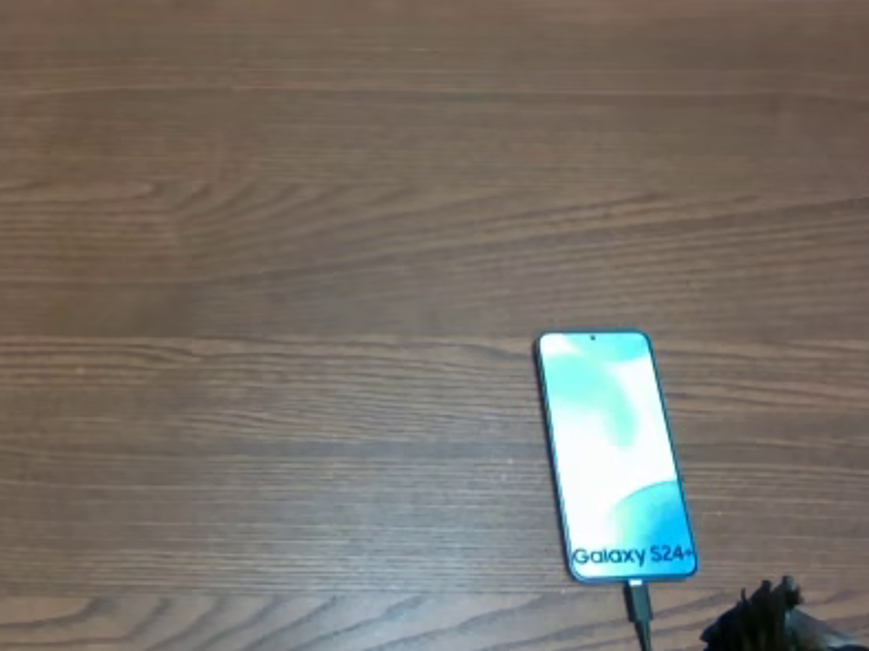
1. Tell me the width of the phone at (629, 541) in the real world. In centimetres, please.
approximately 7.7 centimetres
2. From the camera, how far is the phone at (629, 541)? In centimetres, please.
approximately 41.9 centimetres
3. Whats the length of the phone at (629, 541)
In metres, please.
approximately 0.157 metres
